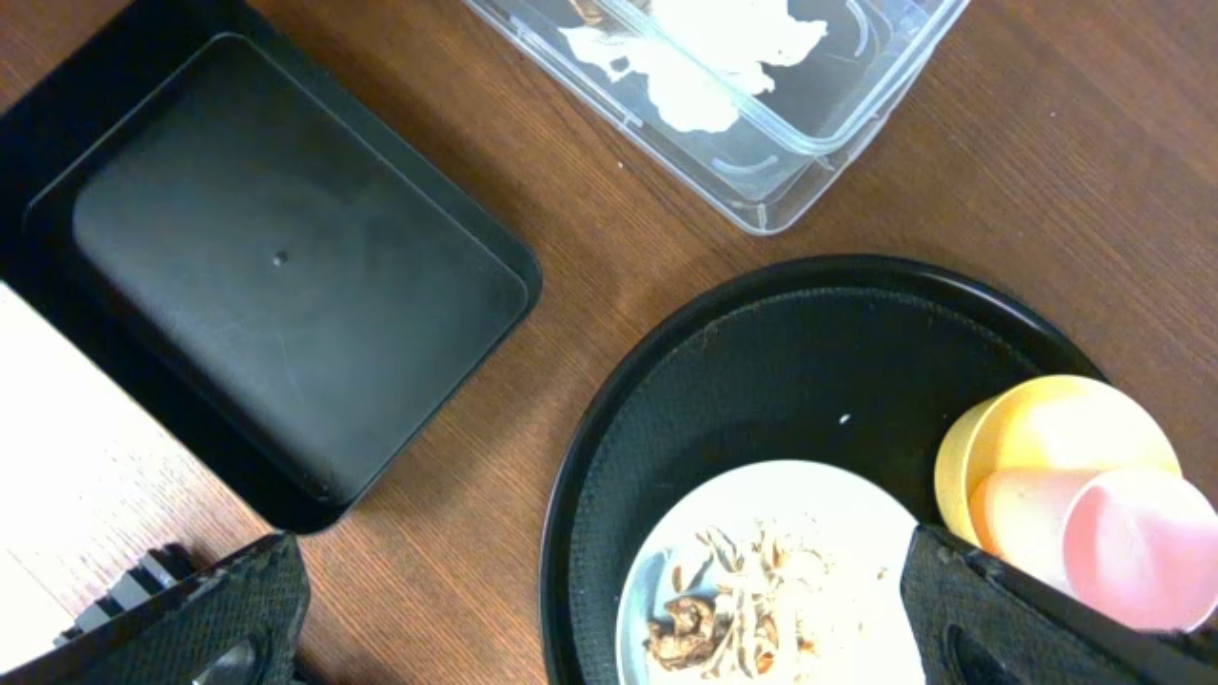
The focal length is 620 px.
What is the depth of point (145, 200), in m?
0.349
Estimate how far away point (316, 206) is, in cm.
35.5
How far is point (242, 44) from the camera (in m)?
0.364
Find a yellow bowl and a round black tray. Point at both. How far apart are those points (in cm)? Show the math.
Yellow bowl: at (1062, 421), depth ≈ 33.8 cm
Round black tray: at (826, 360), depth ≈ 36.5 cm
Gap across the image ≈ 12.6 cm
Depth gap = 36.5 − 33.8 = 2.7 cm
Straight-line distance = √(gap across the image² + depth gap²) = √(12.6² + 2.7²) = 12.9 cm
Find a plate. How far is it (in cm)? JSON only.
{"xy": [775, 491], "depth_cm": 34.3}
